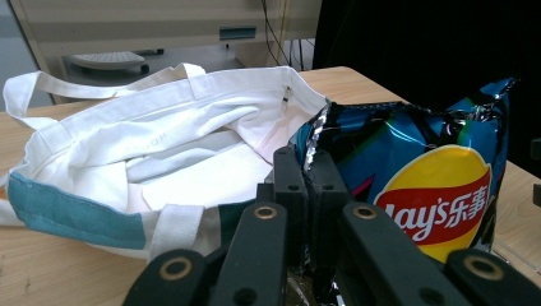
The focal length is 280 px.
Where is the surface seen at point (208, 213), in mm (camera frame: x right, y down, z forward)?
(-40, 39, 177)

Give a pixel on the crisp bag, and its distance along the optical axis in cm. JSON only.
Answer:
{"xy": [435, 172], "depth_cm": 11.4}

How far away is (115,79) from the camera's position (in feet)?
5.505

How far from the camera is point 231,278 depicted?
0.052 m

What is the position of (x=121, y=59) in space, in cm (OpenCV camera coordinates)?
(-92.5, -58.4, 170.9)

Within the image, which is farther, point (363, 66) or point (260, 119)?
point (363, 66)

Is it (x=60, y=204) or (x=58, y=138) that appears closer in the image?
(x=60, y=204)

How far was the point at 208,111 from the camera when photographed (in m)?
0.363

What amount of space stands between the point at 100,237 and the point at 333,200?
0.532 ft

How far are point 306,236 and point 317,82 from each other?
1.831 feet

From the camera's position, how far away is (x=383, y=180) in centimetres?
11.7

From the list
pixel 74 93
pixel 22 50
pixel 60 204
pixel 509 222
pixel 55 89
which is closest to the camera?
pixel 60 204

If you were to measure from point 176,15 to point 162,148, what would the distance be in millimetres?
1199

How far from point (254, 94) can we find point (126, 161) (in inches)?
6.98

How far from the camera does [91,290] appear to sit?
0.759 feet

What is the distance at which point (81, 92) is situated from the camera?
1.382ft

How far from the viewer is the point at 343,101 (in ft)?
1.805

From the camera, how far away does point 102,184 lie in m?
0.287
